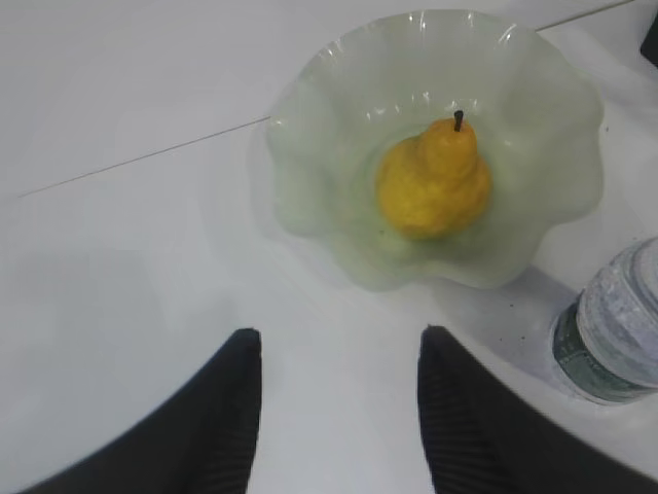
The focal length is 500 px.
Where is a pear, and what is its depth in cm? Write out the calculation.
Location: (432, 185)
Endpoints: (377, 202), (485, 161)
Apparent size = √((485 - 377)² + (202 - 161)²) = 116 px
True size ≈ 7.3 cm
Distance = focal length · true size / apparent size = 500 · 7.3 / 116 = 31.5 cm
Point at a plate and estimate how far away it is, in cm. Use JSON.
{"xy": [339, 135], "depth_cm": 39.8}
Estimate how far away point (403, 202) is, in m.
0.320
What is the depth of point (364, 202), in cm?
38.2
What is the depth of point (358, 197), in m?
0.385
